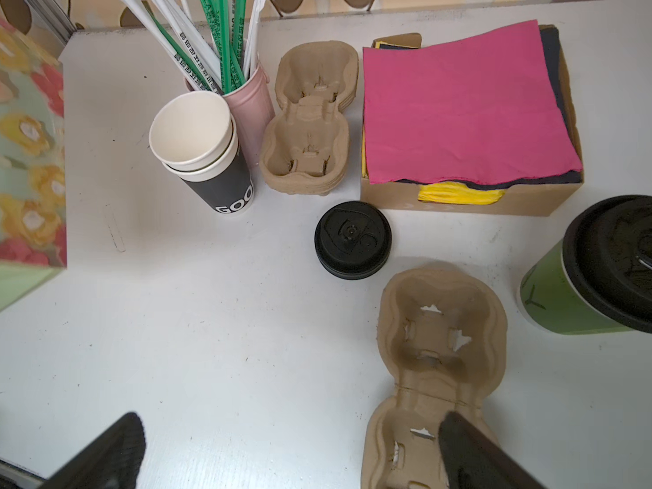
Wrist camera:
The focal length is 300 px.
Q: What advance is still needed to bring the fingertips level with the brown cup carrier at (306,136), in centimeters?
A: around 34.6 cm
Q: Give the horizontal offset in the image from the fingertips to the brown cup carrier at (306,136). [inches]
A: right: 0.9 in
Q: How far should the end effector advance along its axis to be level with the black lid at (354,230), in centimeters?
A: around 25.1 cm
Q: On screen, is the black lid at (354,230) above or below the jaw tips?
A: above
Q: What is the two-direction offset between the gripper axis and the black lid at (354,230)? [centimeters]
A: right: 7.4 cm, down: 3.6 cm
